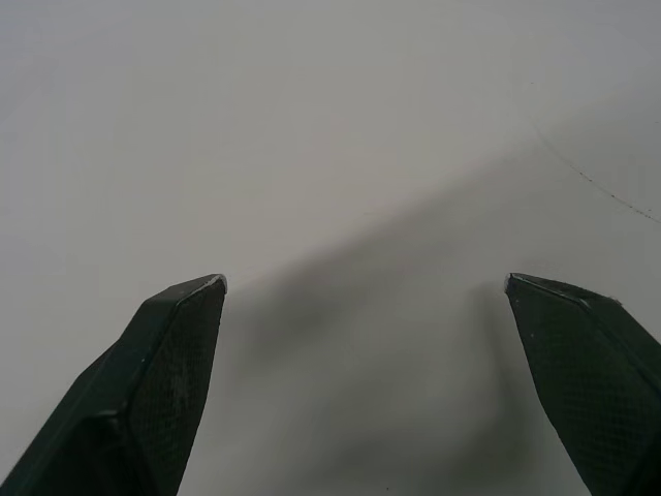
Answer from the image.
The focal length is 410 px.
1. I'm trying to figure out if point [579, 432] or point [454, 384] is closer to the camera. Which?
point [579, 432]
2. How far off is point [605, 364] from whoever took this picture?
0.065 m
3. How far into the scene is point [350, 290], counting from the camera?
0.113 m
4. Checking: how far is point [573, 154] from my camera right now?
0.121 m
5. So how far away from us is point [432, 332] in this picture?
0.106 m
